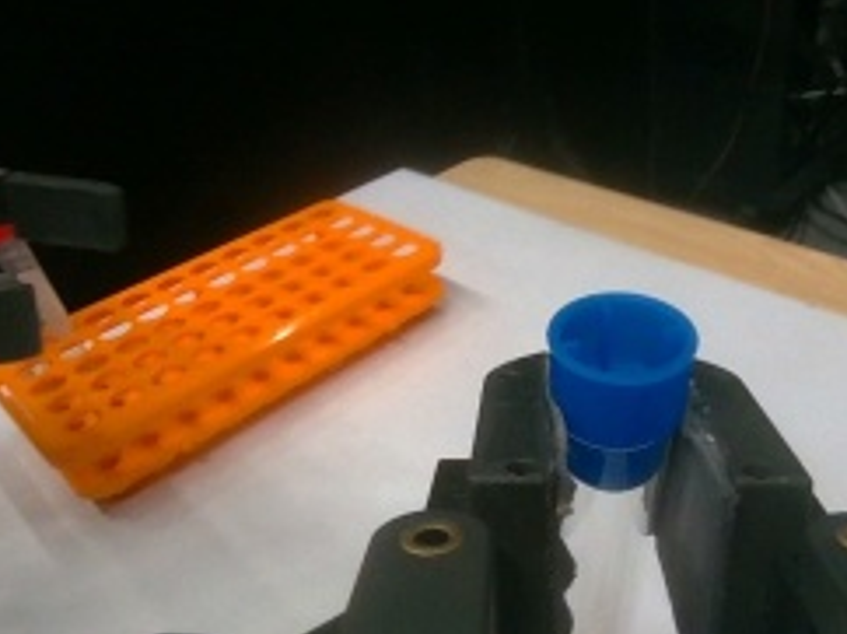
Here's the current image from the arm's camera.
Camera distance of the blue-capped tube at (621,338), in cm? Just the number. 9.4
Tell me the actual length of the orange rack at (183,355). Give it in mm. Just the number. 236
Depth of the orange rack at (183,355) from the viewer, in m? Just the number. 0.398
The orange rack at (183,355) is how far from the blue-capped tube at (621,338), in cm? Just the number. 36.0
